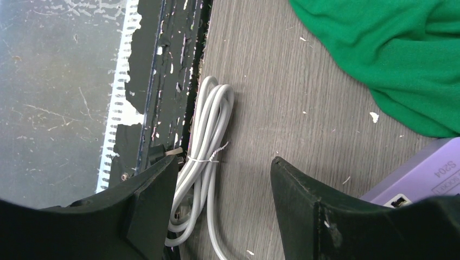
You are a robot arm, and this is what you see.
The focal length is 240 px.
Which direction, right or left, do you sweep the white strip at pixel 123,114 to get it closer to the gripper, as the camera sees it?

right

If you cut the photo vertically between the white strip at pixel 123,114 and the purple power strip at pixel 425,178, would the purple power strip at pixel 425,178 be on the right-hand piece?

yes

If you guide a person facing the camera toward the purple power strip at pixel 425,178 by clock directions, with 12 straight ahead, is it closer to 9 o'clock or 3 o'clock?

9 o'clock

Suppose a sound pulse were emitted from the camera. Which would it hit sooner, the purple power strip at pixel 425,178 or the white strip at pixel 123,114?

the purple power strip

